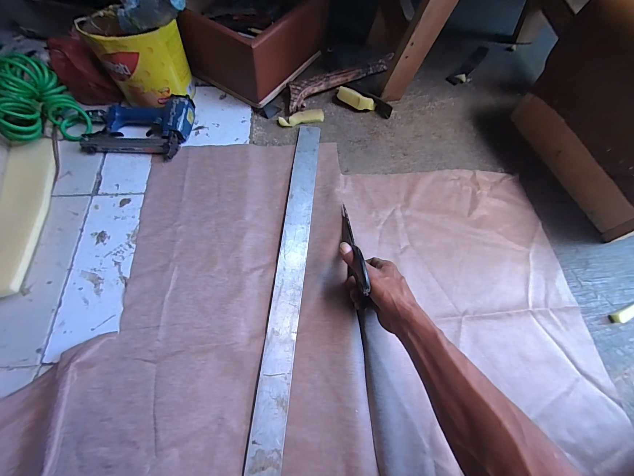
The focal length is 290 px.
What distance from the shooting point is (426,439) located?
410 millimetres

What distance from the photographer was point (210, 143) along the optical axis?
611 mm

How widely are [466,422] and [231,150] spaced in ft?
1.93

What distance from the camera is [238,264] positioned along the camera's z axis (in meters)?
0.51

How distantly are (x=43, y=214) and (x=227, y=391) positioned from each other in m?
0.45

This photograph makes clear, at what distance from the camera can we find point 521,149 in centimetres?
61.9

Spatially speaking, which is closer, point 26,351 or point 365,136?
point 26,351

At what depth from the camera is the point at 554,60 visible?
21.04 inches

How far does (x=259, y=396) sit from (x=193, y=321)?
0.509 feet

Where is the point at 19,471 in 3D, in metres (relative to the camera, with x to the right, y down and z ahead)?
(-0.381, 0.299, 0.371)

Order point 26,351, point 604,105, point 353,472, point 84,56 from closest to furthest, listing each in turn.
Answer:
point 353,472 < point 26,351 < point 604,105 < point 84,56

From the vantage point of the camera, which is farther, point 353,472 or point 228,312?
point 228,312

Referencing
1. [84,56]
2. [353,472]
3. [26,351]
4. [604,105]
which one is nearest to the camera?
[353,472]

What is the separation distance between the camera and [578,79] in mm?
509

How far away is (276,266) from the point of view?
20.04 inches

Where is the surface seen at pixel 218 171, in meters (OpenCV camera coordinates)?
(-0.196, -0.132, 0.579)

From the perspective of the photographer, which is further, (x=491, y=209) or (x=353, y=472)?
(x=491, y=209)

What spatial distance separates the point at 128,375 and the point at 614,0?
0.91m

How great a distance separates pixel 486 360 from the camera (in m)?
0.45

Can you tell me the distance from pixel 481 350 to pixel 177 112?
0.70 metres

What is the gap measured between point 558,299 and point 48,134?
3.277 feet

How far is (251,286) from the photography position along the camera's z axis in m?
0.50

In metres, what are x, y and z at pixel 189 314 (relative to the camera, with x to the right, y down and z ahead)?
(-0.206, 0.123, 0.470)
